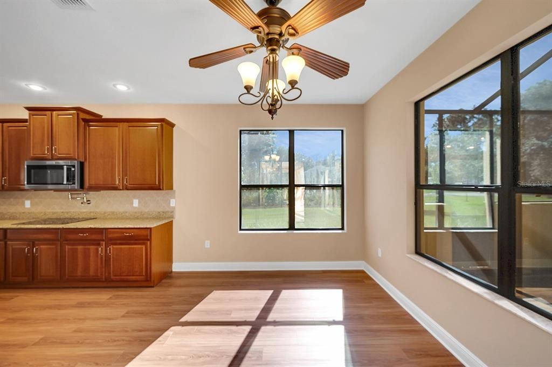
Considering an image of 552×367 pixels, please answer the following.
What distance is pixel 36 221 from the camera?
390 centimetres

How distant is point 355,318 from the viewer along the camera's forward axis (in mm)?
2781

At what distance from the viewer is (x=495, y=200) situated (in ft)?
6.37

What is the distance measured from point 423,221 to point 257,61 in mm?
2475

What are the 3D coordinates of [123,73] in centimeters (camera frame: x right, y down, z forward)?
(-179, -129, 312)

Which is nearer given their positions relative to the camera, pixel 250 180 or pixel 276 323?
pixel 276 323

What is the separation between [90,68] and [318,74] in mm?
2576

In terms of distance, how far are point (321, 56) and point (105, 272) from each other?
12.4ft

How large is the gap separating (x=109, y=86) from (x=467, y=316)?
460cm

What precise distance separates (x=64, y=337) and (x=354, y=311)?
9.38ft

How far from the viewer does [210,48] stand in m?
2.58

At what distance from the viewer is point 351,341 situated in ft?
7.82

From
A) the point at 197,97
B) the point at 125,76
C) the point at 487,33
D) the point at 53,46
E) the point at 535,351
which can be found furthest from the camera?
the point at 197,97

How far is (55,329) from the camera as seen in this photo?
8.57 feet

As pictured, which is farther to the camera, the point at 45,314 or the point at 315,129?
the point at 315,129

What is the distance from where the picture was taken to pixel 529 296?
1702 millimetres

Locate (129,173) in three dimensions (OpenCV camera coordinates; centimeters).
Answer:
(-216, -15, 391)

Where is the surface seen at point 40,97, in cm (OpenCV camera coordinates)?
(-349, -127, 394)

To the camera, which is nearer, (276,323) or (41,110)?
(276,323)

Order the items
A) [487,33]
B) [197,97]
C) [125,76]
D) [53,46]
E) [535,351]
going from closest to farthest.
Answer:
[535,351] → [487,33] → [53,46] → [125,76] → [197,97]

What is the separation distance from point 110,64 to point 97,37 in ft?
1.86

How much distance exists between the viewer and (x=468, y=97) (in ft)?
7.34

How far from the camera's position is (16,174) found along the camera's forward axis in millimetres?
3916
